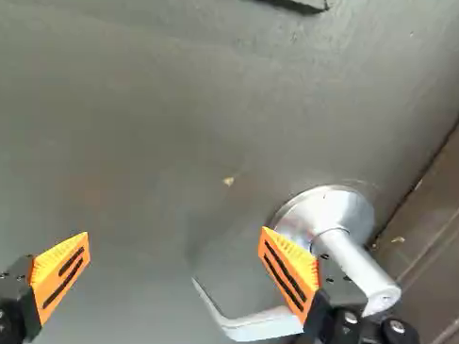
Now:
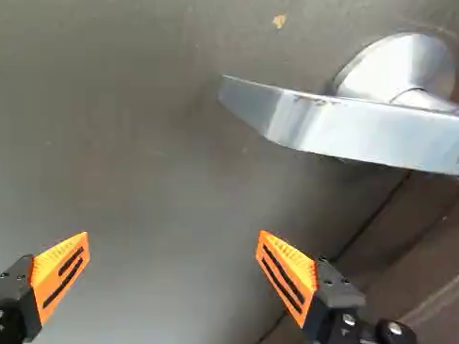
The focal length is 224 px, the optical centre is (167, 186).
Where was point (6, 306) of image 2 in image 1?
on the gripper
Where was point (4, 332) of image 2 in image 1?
on the gripper
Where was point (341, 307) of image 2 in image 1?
on the gripper
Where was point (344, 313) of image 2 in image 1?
on the gripper
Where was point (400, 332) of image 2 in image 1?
on the gripper
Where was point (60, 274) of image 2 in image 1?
on the gripper
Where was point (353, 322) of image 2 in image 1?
on the gripper
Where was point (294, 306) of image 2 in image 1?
on the gripper
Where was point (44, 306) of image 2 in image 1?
on the gripper
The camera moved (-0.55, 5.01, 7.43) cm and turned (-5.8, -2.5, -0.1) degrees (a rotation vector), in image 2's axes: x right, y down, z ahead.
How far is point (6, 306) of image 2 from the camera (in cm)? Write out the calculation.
In image 1: it moves with the camera, so can't triangulate
Estimated depth ≈ 10.4 cm
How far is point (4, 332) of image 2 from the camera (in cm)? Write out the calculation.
In image 1: it moves with the camera, so can't triangulate
Estimated depth ≈ 9.6 cm
